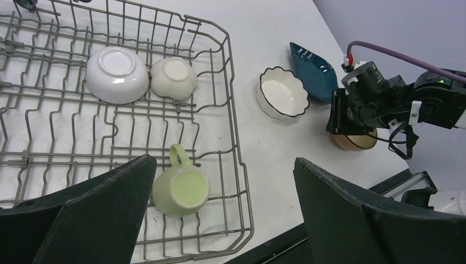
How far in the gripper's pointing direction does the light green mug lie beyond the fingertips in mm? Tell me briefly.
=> It's 67 mm.
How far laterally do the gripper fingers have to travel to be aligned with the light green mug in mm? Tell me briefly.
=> From here, 63 mm left.
